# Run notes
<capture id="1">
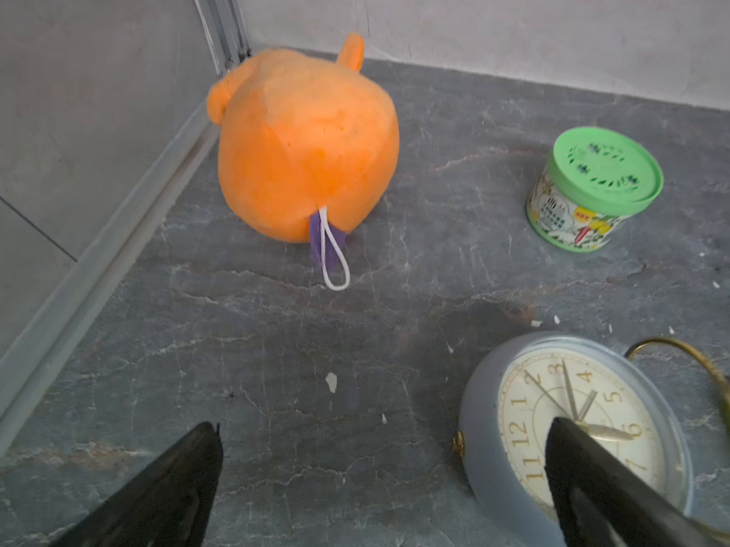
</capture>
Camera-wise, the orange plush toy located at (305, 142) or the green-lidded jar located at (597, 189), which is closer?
orange plush toy

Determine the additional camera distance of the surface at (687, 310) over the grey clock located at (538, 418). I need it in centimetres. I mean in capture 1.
7.1

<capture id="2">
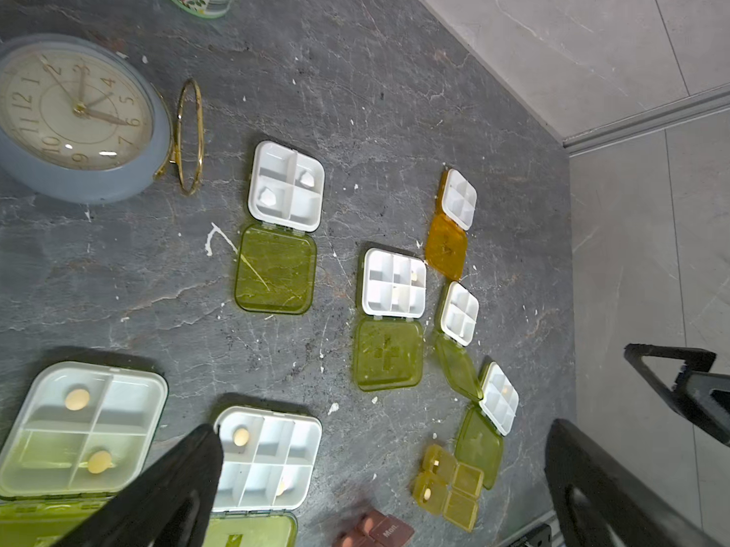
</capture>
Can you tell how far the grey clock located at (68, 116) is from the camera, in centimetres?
18.8

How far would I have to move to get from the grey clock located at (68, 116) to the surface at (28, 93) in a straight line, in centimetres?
1.7

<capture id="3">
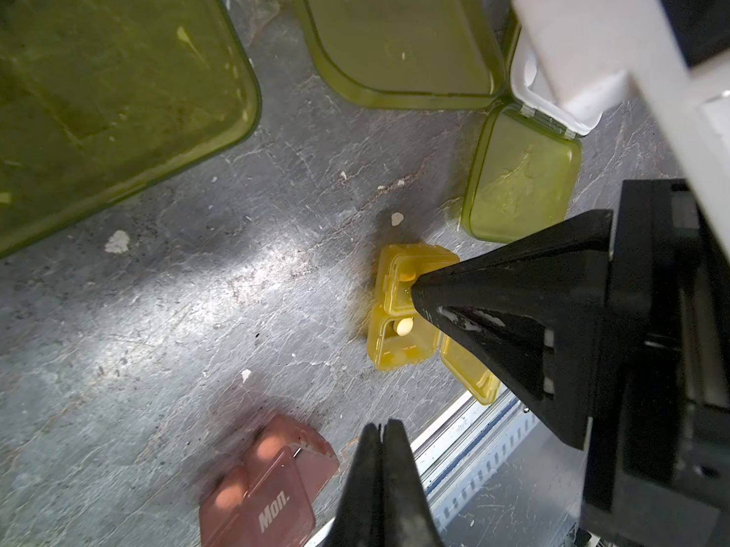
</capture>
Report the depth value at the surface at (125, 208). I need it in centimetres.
11.0

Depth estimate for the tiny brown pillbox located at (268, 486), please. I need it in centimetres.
14.1

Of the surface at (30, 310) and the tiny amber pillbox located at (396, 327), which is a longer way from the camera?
tiny amber pillbox located at (396, 327)

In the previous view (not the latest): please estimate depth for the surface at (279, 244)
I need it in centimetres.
30.3

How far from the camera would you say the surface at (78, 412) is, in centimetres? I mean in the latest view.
12.5

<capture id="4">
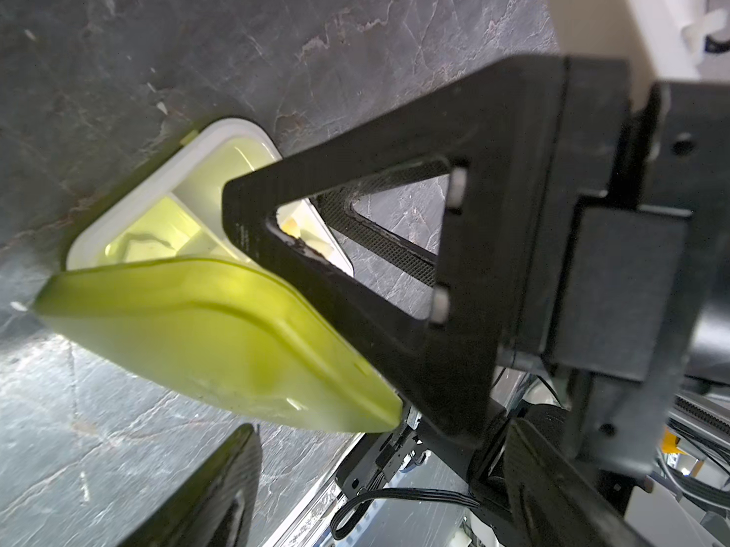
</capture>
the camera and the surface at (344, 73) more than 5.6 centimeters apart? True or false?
True.

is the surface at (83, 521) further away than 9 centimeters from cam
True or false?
True.

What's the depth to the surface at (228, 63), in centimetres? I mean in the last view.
10.5

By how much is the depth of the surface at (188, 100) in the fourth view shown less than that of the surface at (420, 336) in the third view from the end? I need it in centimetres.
30.2

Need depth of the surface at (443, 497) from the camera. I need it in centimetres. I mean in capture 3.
28.6

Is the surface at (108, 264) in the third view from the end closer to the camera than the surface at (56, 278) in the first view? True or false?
True.

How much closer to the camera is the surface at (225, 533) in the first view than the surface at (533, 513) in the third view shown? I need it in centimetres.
28.2

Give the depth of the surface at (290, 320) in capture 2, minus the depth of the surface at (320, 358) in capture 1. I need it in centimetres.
11.6

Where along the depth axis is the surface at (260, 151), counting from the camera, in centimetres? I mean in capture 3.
12.3

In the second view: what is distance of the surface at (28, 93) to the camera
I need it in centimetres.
17.8

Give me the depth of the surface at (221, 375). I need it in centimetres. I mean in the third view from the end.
27.3

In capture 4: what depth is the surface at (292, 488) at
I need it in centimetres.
21.9

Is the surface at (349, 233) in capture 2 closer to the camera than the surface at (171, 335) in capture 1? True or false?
False.

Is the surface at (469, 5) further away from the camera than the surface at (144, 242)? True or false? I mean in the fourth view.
True.

